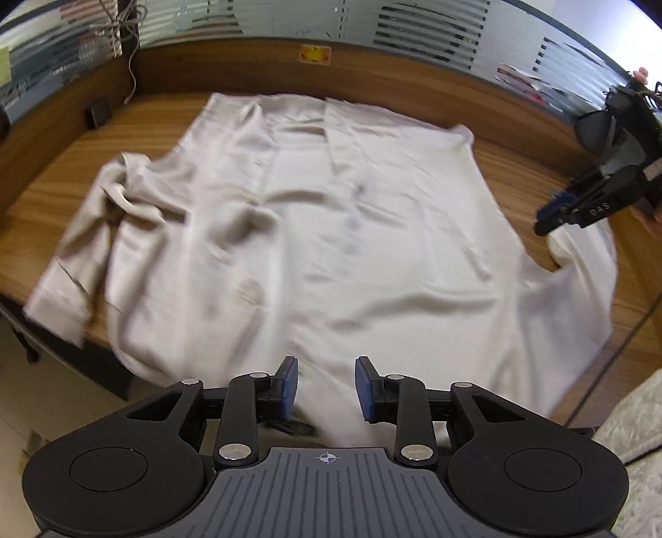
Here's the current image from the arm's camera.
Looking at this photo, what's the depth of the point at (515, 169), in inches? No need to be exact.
It's 20 inches away.

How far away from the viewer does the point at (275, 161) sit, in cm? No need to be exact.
The point at (275, 161) sits about 41 centimeters away.

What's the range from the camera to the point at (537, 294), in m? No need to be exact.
It's 0.31 meters away.

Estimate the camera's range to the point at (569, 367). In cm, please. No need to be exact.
It's 27 centimeters away.

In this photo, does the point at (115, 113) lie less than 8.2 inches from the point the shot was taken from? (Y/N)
N

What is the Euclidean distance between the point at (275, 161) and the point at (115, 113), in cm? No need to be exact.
Around 48 centimeters, point to point.

